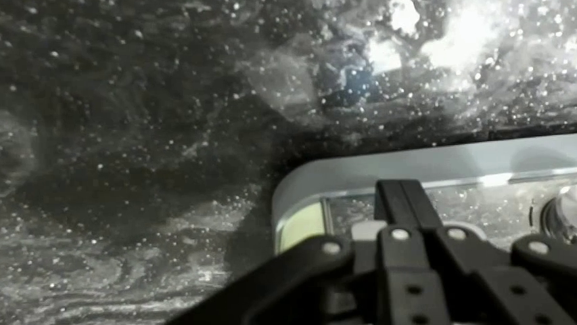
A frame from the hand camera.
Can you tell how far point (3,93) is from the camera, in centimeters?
Approximately 17.1 cm.

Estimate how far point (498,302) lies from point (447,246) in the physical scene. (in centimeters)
Straight line: 2.9 cm.

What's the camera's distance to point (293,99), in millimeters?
Point (293,99) sits about 182 mm away.

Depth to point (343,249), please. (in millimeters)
Somewhere near 119 mm.

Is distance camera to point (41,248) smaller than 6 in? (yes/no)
no

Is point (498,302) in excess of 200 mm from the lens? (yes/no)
no

